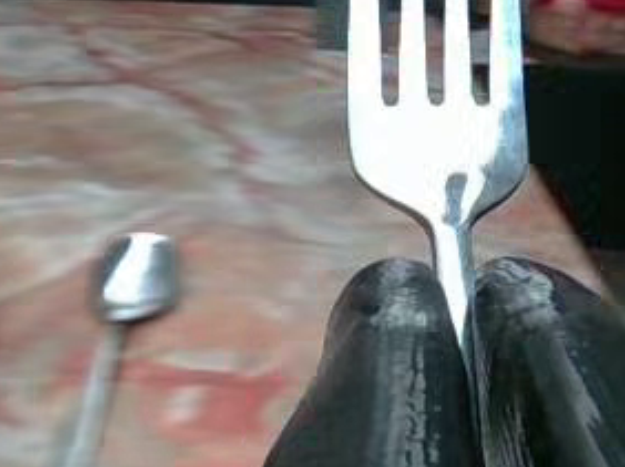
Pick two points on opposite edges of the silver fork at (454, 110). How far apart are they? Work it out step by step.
Actual size ≈ 2.3 cm
Opposite edges: (348, 116), (525, 107)
Size in the image = √((525 − 348)² + (116 − 107)²) = 177 px
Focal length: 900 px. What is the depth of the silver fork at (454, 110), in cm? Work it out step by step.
Distance = focal length × actual size ÷ size in the image = 900 × 2.3 ÷ 177 = 11.7 cm
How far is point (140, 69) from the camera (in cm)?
72.9
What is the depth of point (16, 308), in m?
0.380
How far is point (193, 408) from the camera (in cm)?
32.2
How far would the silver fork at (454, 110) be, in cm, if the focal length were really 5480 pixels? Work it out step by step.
Distance = focal length × actual size ÷ size in the image = 5480 × 2.3 ÷ 177 = 71.2 cm
